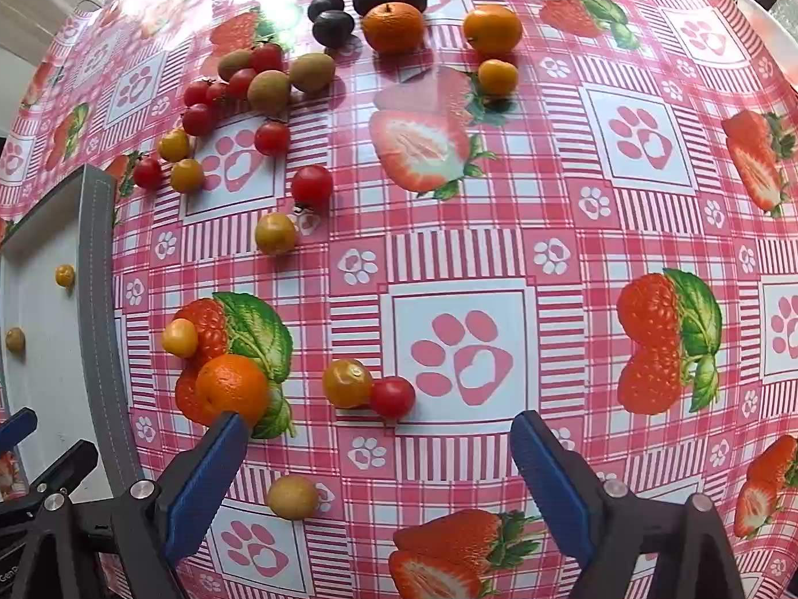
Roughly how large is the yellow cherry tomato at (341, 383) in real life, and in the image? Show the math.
Physical size ≈ 2.3 cm
Edge pixels: (322, 383), (372, 383)
Apparent size = 372 - 322 = 50 px
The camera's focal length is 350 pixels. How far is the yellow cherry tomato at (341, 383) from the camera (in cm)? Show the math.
Depth = focal length · physical size / apparent size = 350 · 2.3 / 50 = 16.1 cm
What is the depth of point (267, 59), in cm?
17.5
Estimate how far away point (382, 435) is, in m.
0.17
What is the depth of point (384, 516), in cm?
17.0
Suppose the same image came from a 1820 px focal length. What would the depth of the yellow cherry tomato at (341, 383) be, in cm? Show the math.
Depth = focal length · physical size / apparent size = 1820 · 2.3 / 50 = 83.7 cm
